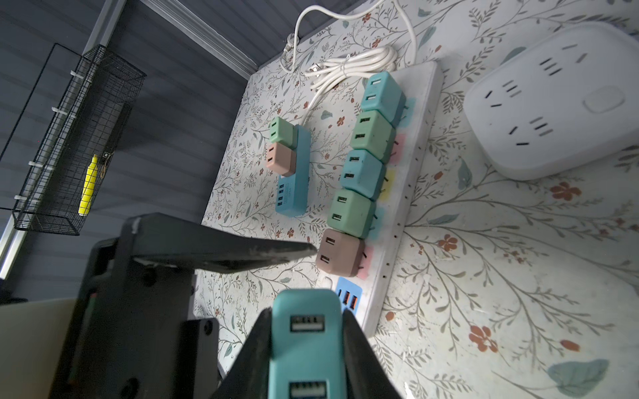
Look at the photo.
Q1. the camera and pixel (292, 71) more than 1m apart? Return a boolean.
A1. False

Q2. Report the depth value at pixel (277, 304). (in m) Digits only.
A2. 0.080

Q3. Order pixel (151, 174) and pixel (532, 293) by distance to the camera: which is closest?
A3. pixel (532, 293)

